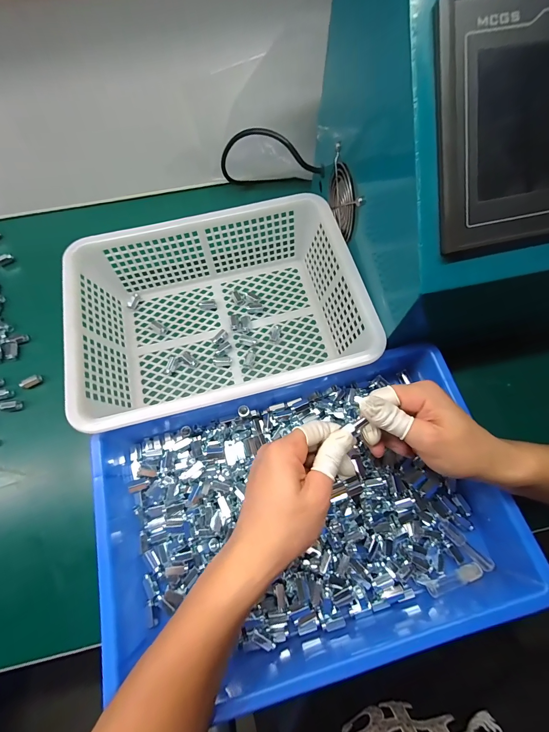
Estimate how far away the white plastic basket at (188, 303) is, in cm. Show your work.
Endpoints: (64, 358), (364, 282)
Physical size: about 37.7 cm
Size in pixels = sqrt((364 - 64)^2 + (358 - 282)^2) = 309 px
Focal length: about 310 px
Distance = focal length * physical size / size in pixels = 310 * 37.7 / 309 = 37.8 cm
